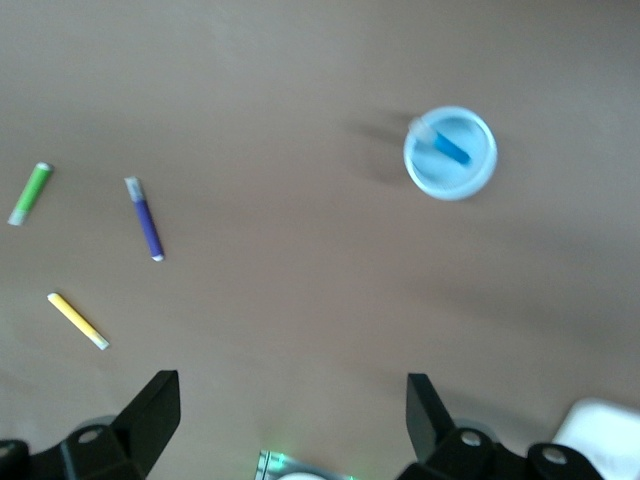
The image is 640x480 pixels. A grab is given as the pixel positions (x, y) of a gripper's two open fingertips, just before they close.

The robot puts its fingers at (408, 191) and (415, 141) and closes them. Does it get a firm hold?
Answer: No

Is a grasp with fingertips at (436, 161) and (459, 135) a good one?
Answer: Yes

